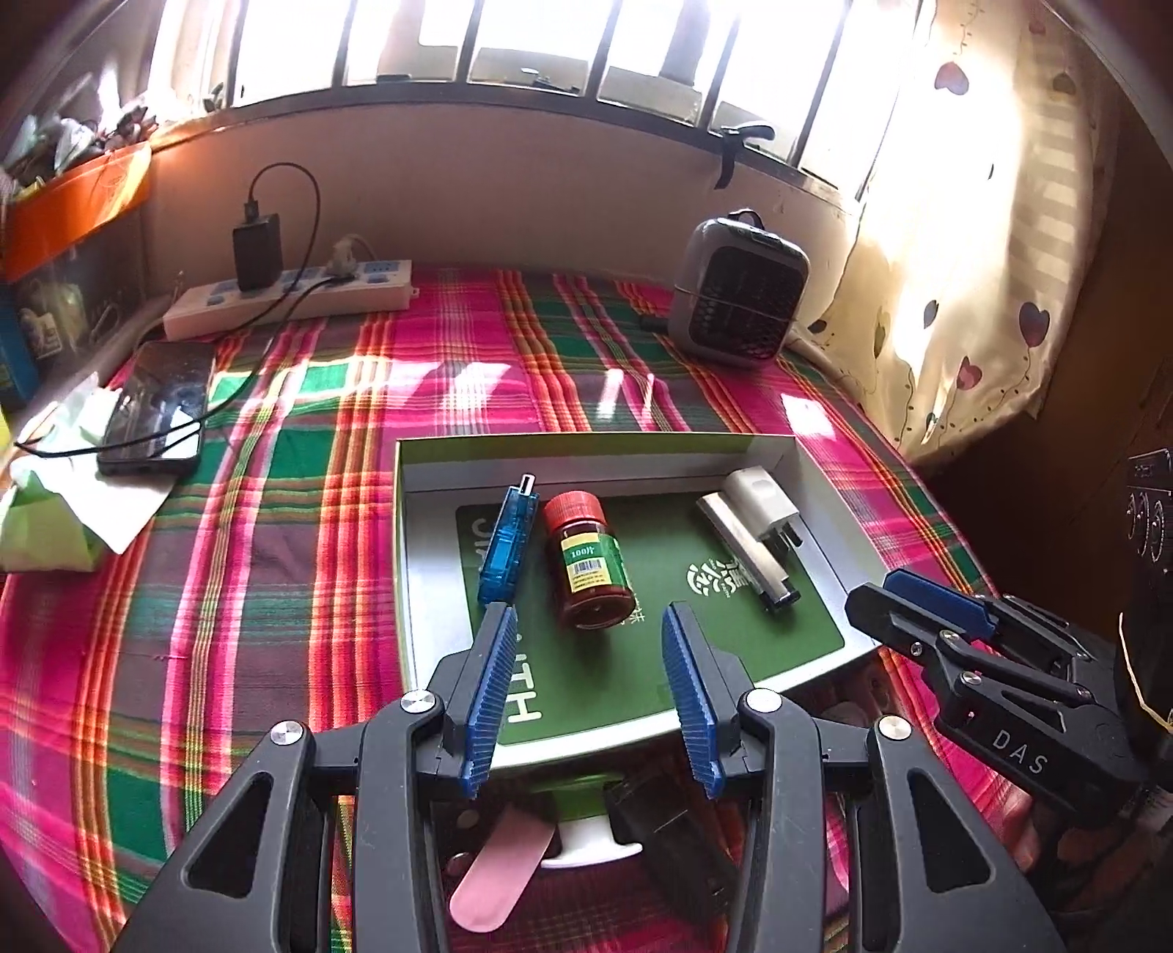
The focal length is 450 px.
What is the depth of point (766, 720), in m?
0.07
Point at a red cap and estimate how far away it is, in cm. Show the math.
Position in the image: (576, 504)
Edge pixels: (543, 515), (599, 504)
Apparent span = sqrt((599 - 543)^2 + (515 - 504)^2) = 57 px
True span: about 2.6 cm
Distance = focal length * true span / apparent span = 450 * 2.6 / 57 = 20.5 cm
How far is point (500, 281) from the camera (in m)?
0.44
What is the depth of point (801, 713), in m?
0.07
